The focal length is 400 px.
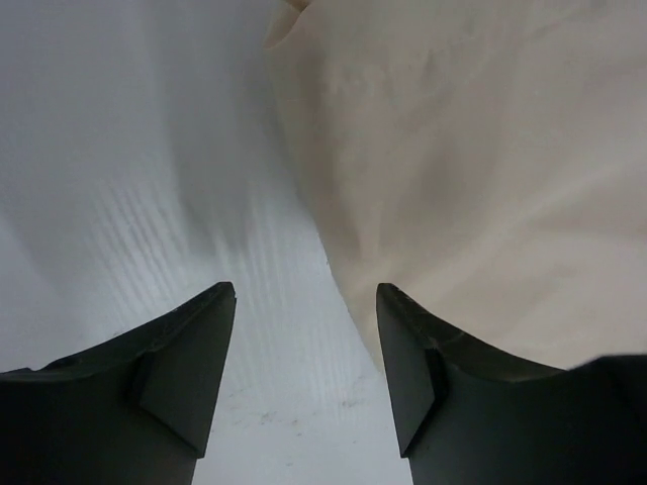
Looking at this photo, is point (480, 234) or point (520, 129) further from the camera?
point (480, 234)

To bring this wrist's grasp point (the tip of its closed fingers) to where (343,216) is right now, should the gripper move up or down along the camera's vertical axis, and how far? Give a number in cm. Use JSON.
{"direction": "up", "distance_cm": 2.9}

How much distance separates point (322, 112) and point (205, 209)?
5.4cm

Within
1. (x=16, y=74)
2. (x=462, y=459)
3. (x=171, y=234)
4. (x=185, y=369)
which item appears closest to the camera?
(x=462, y=459)

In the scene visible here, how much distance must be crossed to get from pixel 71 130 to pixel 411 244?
13.4cm

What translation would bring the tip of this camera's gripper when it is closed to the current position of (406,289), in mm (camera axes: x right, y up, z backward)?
(44, -3, -38)

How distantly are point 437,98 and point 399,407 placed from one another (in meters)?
0.103

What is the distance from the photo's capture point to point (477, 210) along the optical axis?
17.2 centimetres

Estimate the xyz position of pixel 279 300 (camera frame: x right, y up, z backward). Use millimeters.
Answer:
(-20, -23, -173)

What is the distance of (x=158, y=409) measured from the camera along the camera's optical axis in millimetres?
78

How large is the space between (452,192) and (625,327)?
0.581 feet

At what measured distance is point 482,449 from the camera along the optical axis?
0.060m

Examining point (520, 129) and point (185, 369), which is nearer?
point (185, 369)

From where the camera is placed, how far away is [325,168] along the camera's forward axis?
14.3 centimetres

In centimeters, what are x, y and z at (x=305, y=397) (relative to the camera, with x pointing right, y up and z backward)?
(-1.1, -8.1, -21.3)

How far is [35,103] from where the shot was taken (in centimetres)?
12.1

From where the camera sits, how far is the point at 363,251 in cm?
16.9

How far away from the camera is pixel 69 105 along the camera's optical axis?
12.3 centimetres

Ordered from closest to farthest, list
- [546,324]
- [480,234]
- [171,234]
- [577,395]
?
1. [577,395]
2. [171,234]
3. [480,234]
4. [546,324]

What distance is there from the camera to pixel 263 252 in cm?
15.8

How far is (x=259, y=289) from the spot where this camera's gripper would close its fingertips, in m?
0.029

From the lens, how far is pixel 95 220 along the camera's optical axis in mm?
144

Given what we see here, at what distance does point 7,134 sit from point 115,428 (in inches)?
4.40

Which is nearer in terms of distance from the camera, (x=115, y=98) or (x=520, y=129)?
(x=115, y=98)

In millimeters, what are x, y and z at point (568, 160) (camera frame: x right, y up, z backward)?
(104, 38, -168)

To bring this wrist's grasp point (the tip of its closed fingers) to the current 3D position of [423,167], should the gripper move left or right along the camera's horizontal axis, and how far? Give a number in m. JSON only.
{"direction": "right", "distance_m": 0.043}

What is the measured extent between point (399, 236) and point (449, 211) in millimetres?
24
